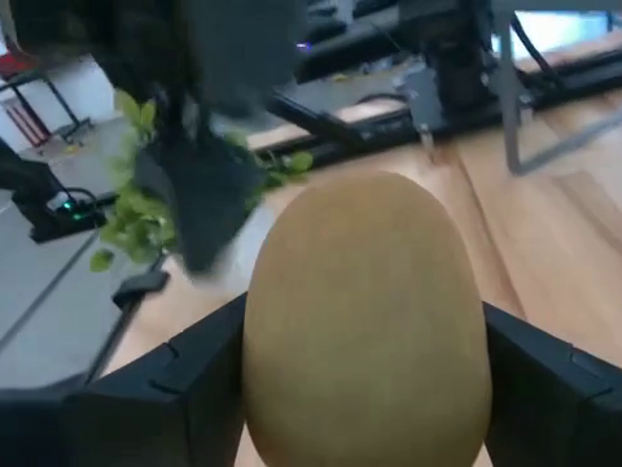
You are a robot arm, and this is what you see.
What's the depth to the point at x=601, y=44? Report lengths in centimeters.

about 49.7 centimeters

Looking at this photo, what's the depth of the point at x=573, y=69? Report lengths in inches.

about 18.1 inches

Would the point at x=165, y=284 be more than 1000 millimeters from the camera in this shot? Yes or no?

no

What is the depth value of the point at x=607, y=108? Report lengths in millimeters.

about 414 millimeters

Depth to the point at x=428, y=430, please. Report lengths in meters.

about 0.069 meters

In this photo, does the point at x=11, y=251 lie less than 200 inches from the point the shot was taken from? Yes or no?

yes

